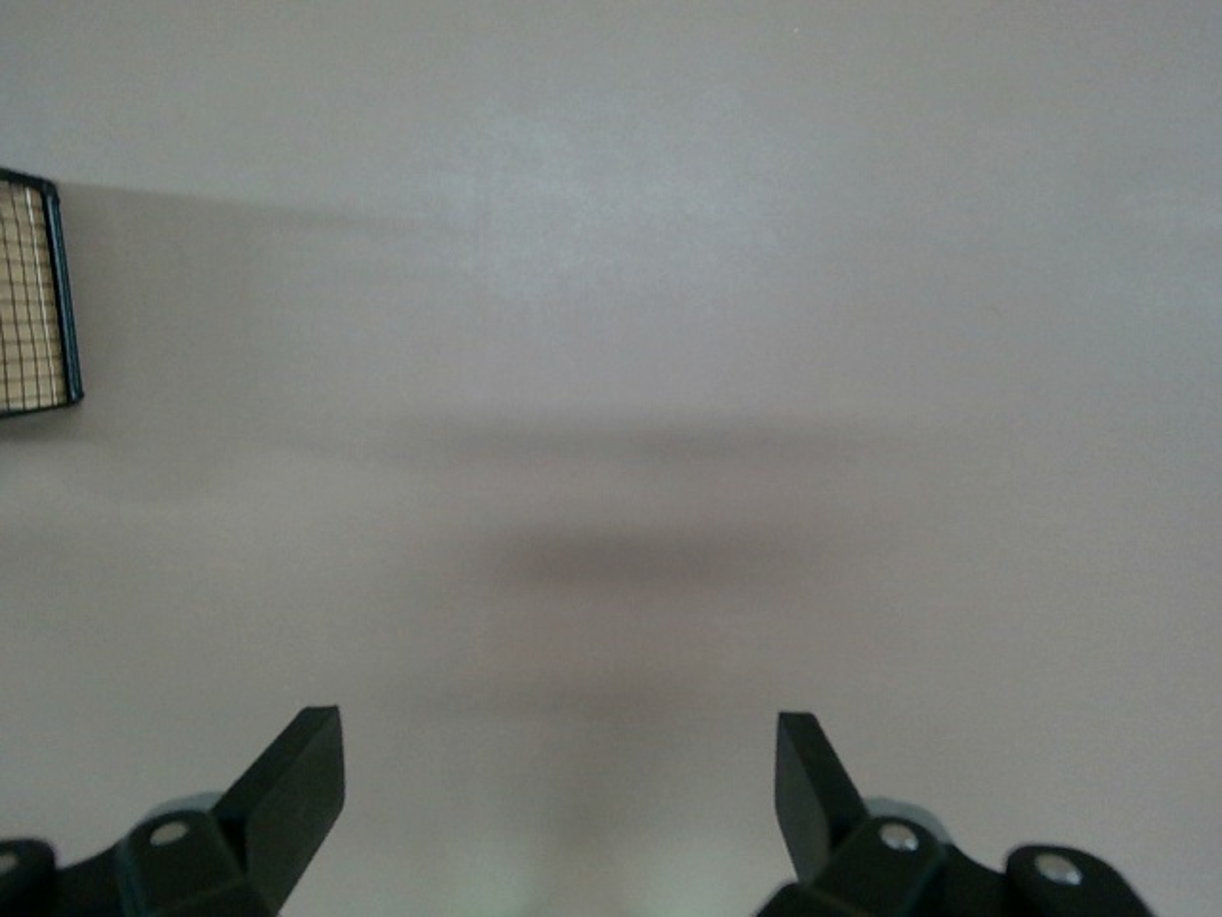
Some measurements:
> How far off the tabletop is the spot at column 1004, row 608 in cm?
0.0
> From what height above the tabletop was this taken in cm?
54.5
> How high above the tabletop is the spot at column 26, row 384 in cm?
3.0
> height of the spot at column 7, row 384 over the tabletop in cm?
4.1
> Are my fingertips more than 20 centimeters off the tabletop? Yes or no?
yes
